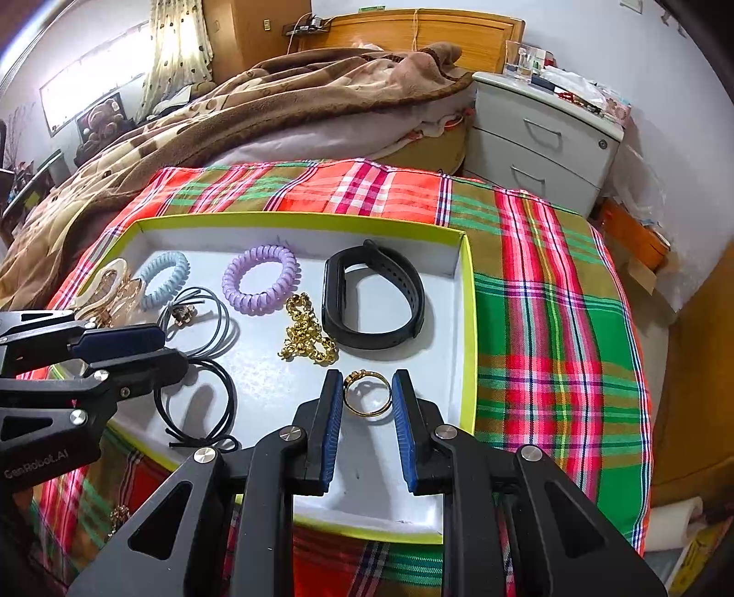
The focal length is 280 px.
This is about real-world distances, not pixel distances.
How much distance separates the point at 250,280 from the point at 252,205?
0.08 meters

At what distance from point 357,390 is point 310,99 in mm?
555

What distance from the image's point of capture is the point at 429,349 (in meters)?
0.14

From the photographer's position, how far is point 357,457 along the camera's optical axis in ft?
0.37

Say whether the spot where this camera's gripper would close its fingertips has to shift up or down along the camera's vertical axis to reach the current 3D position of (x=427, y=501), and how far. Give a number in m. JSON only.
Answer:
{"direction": "down", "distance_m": 0.046}

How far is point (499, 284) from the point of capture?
16.9 centimetres

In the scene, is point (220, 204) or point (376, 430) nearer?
point (376, 430)

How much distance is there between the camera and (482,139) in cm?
61.4

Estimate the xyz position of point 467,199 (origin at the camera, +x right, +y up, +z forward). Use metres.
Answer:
(0.087, 0.093, 0.216)

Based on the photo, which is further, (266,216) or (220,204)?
(220,204)

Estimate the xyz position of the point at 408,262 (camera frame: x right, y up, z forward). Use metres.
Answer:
(0.024, 0.026, 0.155)

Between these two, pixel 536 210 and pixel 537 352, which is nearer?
pixel 537 352

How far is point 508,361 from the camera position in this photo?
0.14 meters

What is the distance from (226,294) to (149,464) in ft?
0.38

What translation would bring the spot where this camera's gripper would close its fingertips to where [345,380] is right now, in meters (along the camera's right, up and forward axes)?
(-0.011, 0.002, 0.002)

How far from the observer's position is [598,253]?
0.19 meters

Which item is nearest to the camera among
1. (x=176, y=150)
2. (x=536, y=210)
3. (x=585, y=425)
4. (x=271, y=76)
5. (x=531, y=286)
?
(x=585, y=425)

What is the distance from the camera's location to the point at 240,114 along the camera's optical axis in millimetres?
401

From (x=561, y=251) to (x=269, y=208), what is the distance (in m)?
0.24

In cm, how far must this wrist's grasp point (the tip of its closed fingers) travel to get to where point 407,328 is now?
3.4

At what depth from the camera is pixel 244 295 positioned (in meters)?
0.16

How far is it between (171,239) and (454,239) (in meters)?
0.22

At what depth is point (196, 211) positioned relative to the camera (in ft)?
0.78

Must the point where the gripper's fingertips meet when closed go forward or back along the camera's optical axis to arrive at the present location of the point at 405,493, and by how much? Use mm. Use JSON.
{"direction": "back", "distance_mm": 28}

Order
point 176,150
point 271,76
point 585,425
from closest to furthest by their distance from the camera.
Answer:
point 585,425
point 176,150
point 271,76

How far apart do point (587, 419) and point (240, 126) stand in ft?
1.97

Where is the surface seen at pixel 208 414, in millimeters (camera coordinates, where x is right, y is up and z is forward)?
(-81, -55, 122)
